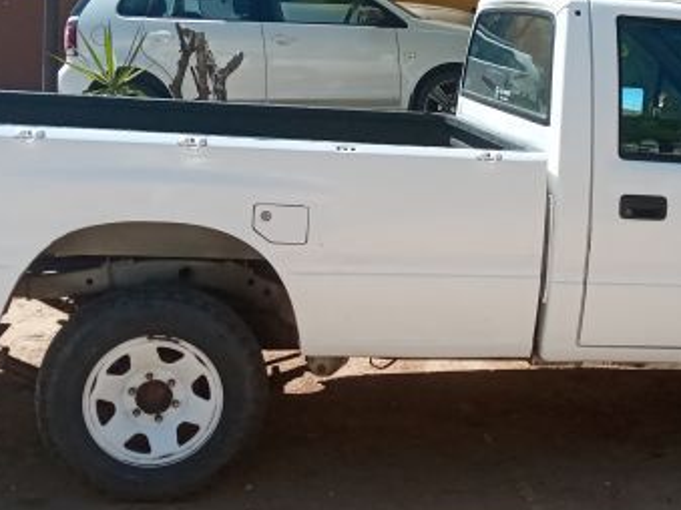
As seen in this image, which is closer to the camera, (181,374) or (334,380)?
(181,374)

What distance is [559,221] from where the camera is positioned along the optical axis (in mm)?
5180

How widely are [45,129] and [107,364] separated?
33.5 inches

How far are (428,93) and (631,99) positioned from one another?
19.1ft

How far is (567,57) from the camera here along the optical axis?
17.4 ft

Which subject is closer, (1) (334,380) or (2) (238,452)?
(2) (238,452)

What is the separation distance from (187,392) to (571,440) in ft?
5.84

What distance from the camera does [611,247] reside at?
5216 millimetres

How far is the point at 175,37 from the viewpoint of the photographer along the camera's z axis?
10.9 metres

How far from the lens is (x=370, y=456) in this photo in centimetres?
589

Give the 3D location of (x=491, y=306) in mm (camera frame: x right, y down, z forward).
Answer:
(554, 189, 5224)

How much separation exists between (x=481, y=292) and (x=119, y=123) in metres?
1.83

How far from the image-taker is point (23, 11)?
17.6 meters

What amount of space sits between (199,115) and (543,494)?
220cm

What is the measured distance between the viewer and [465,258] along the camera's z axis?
5.17 meters

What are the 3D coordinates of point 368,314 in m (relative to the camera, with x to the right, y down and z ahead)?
(0.11, 0.22, 5.23)

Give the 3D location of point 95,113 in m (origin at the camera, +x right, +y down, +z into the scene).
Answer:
(-1.02, -0.59, 6.08)

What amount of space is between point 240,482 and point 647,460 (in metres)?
1.67

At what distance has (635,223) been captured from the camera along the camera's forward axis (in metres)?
5.22

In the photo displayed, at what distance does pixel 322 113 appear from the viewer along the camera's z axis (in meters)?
6.30
